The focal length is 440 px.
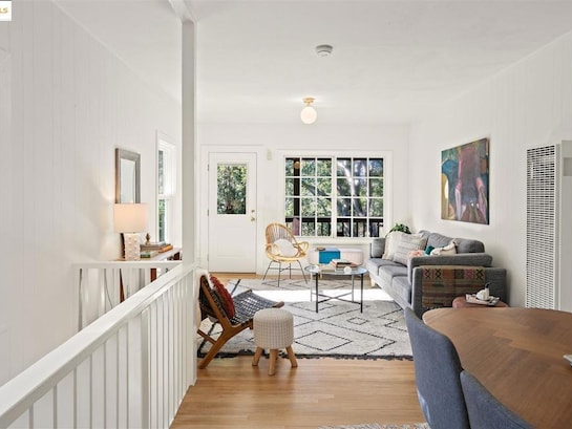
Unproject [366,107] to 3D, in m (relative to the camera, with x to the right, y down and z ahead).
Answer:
(1.10, -1.45, 5.92)

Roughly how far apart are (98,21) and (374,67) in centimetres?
241

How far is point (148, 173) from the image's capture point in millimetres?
4932

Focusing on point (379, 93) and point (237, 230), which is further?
point (237, 230)

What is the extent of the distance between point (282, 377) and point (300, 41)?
2.57m

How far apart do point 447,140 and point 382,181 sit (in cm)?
183

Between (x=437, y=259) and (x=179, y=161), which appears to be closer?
(x=437, y=259)

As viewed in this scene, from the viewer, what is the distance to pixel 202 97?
5.37 metres

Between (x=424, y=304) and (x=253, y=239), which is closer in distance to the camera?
(x=424, y=304)

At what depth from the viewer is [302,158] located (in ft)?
24.2

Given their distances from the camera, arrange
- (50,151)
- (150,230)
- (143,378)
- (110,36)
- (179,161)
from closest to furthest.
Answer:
(143,378)
(50,151)
(110,36)
(150,230)
(179,161)

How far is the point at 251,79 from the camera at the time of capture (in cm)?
457

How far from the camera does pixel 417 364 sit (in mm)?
1447

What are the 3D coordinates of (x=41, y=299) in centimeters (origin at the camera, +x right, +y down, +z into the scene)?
(-153, 53, 272)

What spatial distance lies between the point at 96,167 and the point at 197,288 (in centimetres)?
130

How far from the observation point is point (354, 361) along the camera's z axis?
340cm

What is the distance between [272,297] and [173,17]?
3.59 meters

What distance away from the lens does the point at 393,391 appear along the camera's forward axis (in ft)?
9.46

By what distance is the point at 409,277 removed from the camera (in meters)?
4.09

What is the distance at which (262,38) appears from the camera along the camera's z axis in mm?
3384

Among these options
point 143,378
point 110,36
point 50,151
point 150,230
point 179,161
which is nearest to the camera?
point 143,378

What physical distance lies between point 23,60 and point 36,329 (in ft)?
5.27

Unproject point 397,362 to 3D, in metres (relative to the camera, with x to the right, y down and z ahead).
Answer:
(0.86, 1.15, 3.39)
